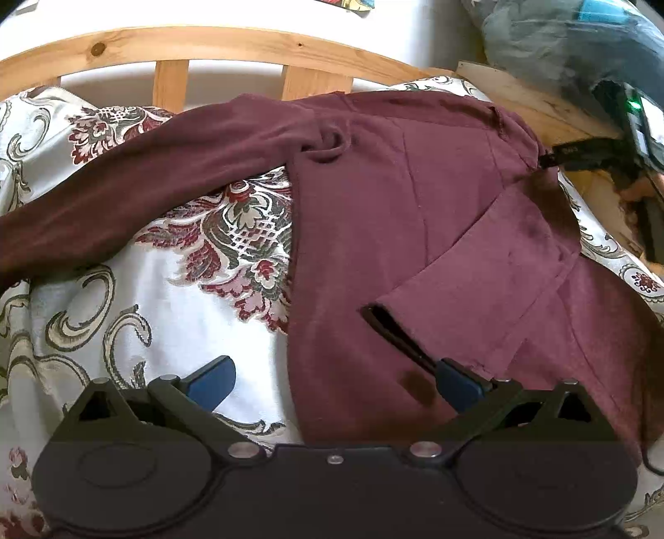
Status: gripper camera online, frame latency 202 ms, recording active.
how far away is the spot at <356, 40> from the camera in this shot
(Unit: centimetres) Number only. 44.3
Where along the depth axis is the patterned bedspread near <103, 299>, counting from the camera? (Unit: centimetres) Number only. 14.2
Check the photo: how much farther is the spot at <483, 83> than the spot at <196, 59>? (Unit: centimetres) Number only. 19.9
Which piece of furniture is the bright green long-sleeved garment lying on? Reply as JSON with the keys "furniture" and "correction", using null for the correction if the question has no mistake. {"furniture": "bed", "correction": "The garment is maroon, not bright green."}
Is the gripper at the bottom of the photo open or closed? Open
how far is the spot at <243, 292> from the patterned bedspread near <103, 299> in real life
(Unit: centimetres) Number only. 8.7
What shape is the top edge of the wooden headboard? It is a gentle arch.
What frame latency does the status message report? 202 ms
